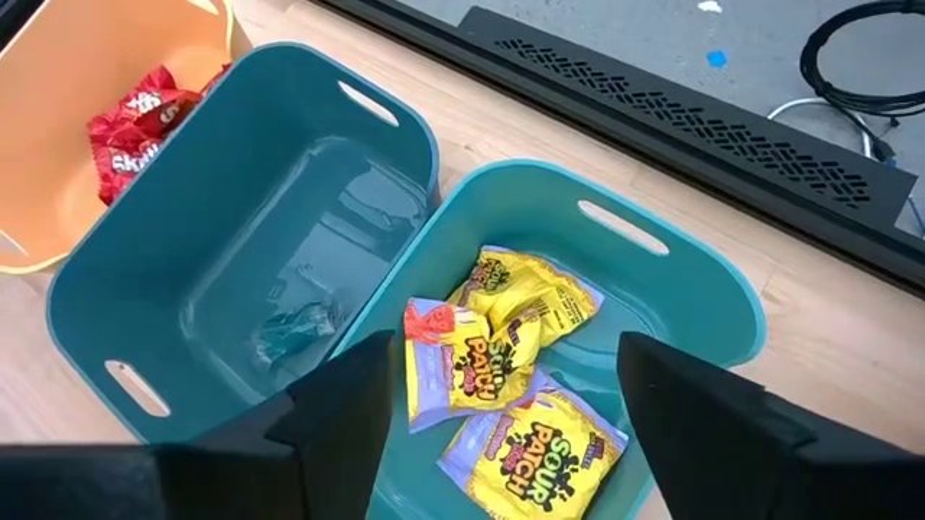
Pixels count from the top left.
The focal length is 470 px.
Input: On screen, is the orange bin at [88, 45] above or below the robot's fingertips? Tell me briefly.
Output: In the photo, the orange bin at [88, 45] is above the robot's fingertips.
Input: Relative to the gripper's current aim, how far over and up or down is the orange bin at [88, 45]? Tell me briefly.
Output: About 27.7cm to the left and 8.5cm up.
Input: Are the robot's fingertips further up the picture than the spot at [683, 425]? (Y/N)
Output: Y.
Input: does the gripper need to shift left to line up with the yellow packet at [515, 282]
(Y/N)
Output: N
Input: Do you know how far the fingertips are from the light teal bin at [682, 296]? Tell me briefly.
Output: approx 14.7cm
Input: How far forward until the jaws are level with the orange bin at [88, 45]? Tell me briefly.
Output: The orange bin at [88, 45] is 26.7cm ahead.
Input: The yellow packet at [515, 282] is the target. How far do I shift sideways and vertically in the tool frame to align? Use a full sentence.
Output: It's 1.7cm to the right and 4.1cm down in the gripper's frame.
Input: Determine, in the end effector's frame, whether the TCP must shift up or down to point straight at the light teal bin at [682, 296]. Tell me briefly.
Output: Go down.
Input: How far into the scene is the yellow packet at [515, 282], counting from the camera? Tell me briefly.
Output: 24.7cm.
